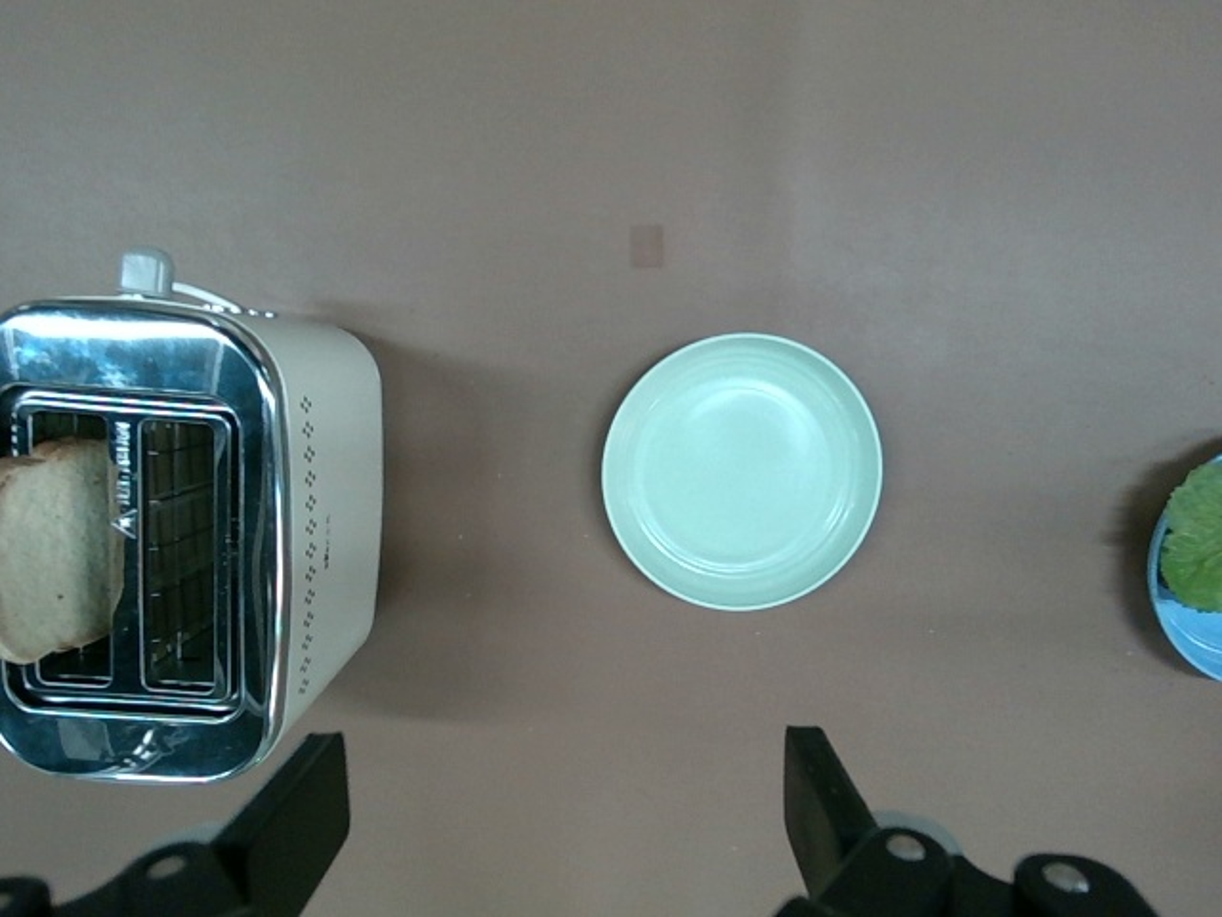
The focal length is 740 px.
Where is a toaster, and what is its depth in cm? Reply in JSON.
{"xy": [239, 415], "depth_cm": 35.4}
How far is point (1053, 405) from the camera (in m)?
0.546
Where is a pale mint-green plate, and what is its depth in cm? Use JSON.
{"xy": [745, 453], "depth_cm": 53.7}
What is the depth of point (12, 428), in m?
0.355
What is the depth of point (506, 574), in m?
0.556
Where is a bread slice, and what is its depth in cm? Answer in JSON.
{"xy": [62, 545], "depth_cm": 35.4}
